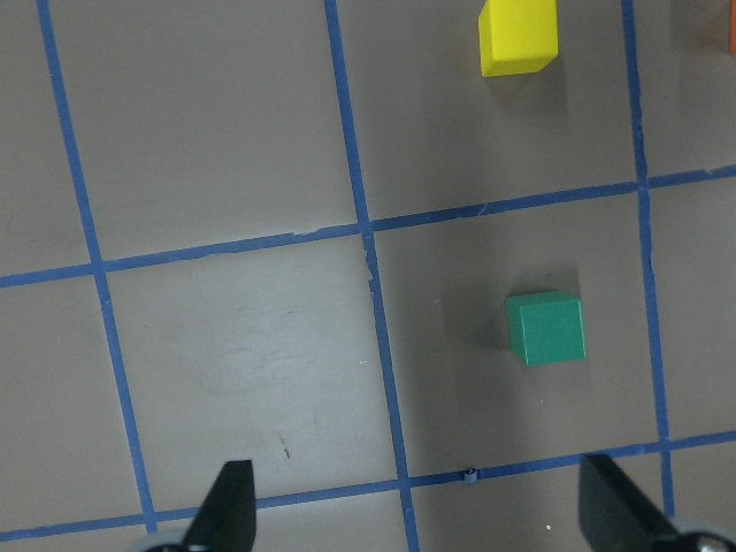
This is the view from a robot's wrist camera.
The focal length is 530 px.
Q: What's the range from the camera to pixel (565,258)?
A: 46.5 centimeters.
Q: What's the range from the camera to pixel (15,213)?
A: 46.4 centimeters.
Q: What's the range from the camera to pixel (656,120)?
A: 45.1 centimeters.
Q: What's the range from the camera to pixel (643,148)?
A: 45.4 centimeters.
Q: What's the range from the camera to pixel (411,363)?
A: 47.7 centimeters.
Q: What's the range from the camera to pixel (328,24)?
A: 44.4 centimeters.
